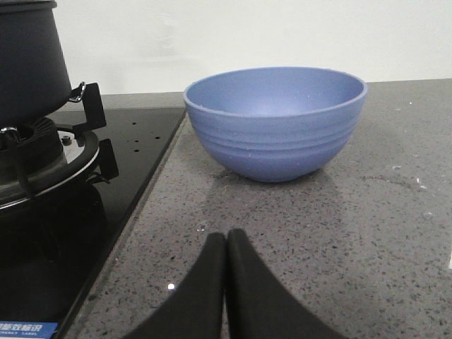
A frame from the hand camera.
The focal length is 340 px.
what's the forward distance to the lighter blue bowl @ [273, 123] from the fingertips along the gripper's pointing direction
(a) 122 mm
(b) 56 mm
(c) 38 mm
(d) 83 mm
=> a
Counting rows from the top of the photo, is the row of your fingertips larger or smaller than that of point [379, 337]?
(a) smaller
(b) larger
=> a
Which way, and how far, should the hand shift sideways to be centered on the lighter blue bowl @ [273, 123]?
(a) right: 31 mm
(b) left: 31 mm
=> a
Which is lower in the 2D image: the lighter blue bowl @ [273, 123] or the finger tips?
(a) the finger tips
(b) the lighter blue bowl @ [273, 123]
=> a
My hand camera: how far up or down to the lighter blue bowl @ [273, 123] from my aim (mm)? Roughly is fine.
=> up: 15 mm
